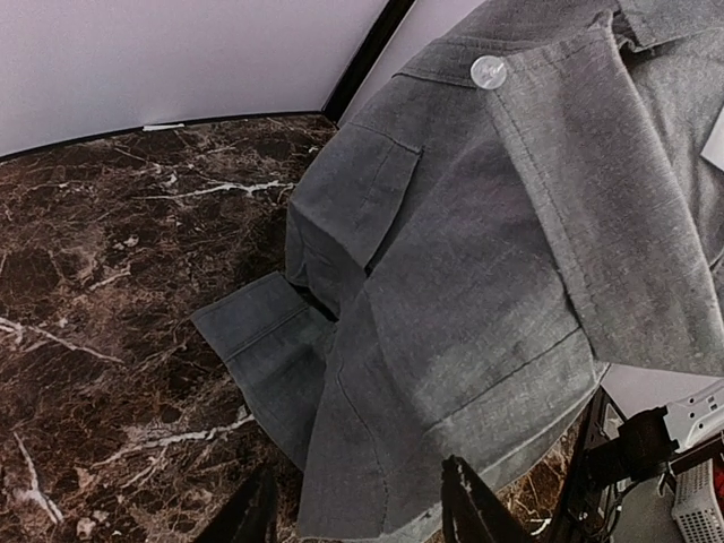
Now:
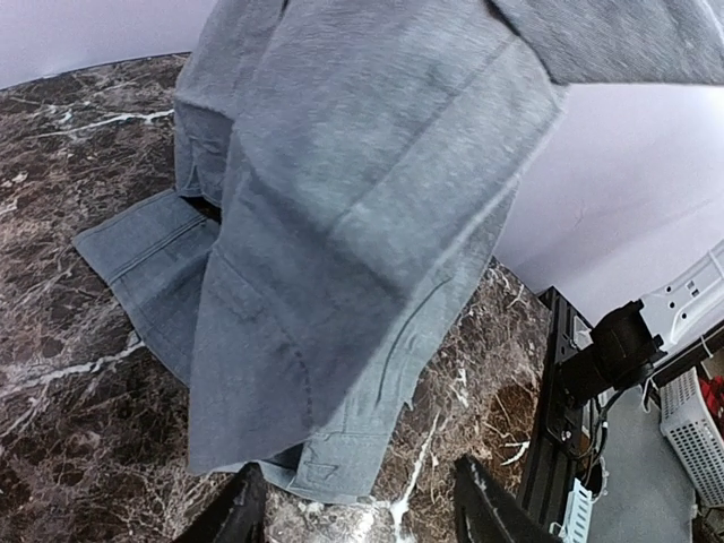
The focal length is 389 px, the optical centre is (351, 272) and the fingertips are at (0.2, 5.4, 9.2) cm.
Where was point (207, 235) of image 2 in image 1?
[309, 323]
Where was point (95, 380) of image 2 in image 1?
[209, 447]
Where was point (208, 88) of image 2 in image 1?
[329, 214]
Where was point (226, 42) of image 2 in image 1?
[352, 180]
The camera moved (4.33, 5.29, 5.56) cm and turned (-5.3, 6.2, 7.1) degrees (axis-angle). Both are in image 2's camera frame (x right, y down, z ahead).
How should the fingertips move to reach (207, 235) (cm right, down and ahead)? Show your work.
Match in image 1: (309, 323)
Lens distortion: too large to triangulate
Depth by eye ≈ 31.4 cm
Right of the camera ≈ -12.3 cm
Down from the camera ≈ -3.1 cm
From the fingertips = (right, down, depth) - fingertips = (-12.3, -3.1, 31.4) - (0.2, 5.4, 9.2) = (-12.5, -8.5, 22.2) cm
Between the fingers? no
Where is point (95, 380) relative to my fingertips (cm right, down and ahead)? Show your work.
Match in image 1: (209, 447)
Lens distortion: too large to triangulate
Depth by eye ≈ 20.4 cm
Right of the camera ≈ -16.3 cm
Down from the camera ≈ 6.9 cm
From the fingertips = (right, down, depth) - fingertips = (-16.3, 6.9, 20.4) - (0.2, 5.4, 9.2) = (-16.5, 1.5, 11.2) cm
Between the fingers? no
